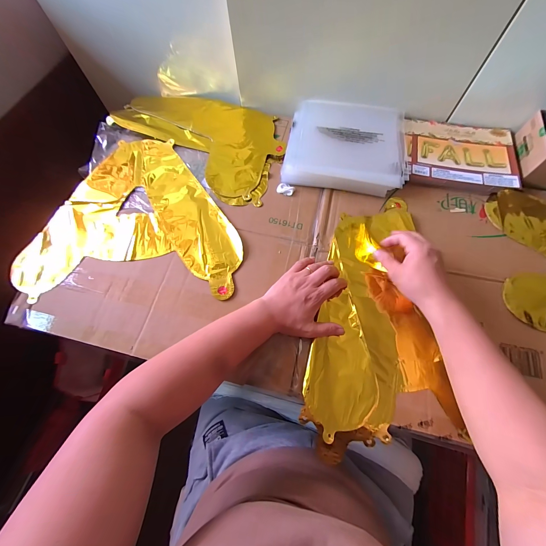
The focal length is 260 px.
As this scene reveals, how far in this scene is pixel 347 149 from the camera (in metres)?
0.517

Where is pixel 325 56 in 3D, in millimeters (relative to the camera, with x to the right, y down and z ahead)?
(114, -469, 552)

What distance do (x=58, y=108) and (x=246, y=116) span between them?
2.065 ft

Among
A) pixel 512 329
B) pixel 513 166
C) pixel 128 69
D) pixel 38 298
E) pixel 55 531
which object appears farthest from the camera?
pixel 128 69

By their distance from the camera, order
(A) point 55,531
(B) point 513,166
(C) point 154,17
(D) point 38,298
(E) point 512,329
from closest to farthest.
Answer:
(A) point 55,531 < (E) point 512,329 < (D) point 38,298 < (B) point 513,166 < (C) point 154,17

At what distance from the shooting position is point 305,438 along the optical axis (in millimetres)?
444

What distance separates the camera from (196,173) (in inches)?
21.10

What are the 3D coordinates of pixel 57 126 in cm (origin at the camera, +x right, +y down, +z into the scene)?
(-67.1, -45.7, 79.4)

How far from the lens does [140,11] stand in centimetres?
69.3

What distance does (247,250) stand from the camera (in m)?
0.454

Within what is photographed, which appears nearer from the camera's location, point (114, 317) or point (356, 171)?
point (114, 317)

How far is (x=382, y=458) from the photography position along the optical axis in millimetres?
512

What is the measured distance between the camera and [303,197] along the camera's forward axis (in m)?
0.503

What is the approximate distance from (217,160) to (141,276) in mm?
287

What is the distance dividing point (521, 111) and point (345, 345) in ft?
2.013

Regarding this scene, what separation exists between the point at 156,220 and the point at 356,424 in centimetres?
47.8

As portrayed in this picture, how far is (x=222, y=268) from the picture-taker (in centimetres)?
44.2

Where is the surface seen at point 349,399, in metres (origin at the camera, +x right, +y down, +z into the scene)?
(0.109, 0.179, 0.360)

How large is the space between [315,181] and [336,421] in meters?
0.412

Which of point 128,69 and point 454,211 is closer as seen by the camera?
point 454,211

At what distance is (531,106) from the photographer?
0.510m

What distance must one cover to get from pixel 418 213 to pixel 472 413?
34.0 cm

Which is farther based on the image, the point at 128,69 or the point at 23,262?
the point at 128,69
